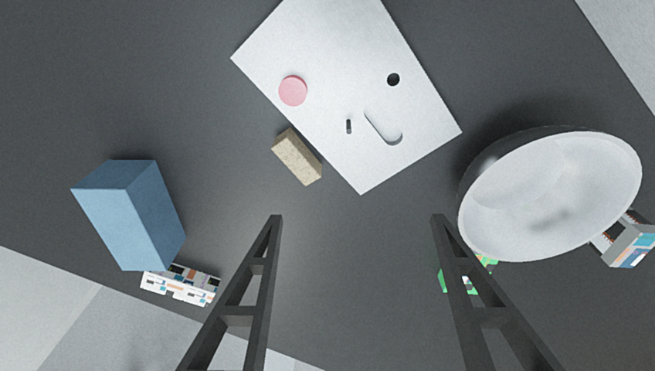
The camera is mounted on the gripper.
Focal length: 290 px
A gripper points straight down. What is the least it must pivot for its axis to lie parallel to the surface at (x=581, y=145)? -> about 32°
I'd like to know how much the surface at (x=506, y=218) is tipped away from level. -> about 54°
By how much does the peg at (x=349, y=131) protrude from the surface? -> about 0.9 inches
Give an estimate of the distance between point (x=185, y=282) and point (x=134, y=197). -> about 6.5 inches
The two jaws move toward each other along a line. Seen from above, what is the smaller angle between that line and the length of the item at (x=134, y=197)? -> about 89°
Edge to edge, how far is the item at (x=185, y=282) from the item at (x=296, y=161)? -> about 8.9 inches
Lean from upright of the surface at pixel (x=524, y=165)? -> about 90°
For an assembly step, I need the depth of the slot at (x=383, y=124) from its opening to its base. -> about 0.4 inches
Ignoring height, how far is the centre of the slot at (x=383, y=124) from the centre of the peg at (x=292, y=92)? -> about 3.3 inches
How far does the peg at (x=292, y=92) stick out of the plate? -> about 0.4 inches
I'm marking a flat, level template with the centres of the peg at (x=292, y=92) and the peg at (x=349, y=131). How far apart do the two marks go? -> about 2.2 inches
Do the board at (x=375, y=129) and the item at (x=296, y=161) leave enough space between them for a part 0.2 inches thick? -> yes
